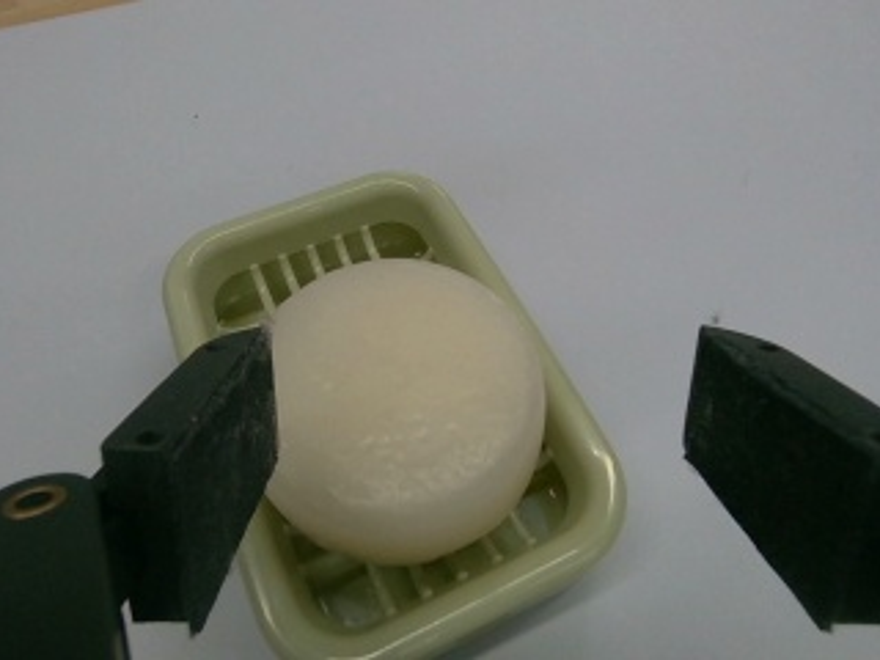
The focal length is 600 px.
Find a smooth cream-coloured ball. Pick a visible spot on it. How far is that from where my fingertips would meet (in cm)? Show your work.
Where the fingertips would meet: at (469, 369), depth: about 11.4 cm
Smooth cream-coloured ball: at (402, 350), depth: about 13.0 cm
Forward = object depth - fingertip depth = 13.0 - 11.4 = 1.6 cm
Right of the fingertips: about -1.3 cm
Down from the fingertips: about -0.3 cm
Total distance = sqrt(forward^2 + right^2 + down^2) = sqrt(1.6^2 + (-1.3)^2 + (-0.3)^2) = 2.1 cm
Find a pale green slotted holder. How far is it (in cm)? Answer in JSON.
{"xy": [358, 226], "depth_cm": 18.0}
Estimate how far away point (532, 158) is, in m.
0.224
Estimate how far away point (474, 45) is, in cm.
25.7
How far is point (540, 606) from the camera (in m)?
0.149
